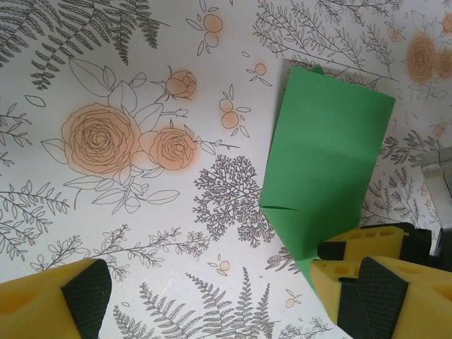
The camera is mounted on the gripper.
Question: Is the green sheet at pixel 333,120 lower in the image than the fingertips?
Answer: No.

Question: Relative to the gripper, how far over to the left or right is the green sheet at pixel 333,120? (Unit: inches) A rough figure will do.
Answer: Something like 3in to the right.

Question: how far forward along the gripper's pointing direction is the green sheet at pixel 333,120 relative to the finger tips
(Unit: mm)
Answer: The green sheet at pixel 333,120 is 143mm ahead.

